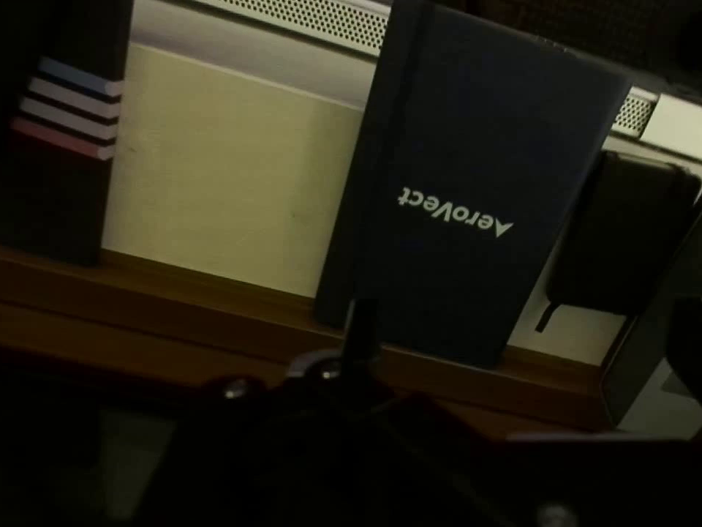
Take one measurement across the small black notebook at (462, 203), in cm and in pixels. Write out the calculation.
Real span ≈ 21.8 cm
Opposite edges: (419, 350), (515, 31)
Span in the image = √((515 − 419)² + (350 − 31)²) = 333 px
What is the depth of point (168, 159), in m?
0.34
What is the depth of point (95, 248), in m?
0.36
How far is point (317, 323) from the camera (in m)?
0.38
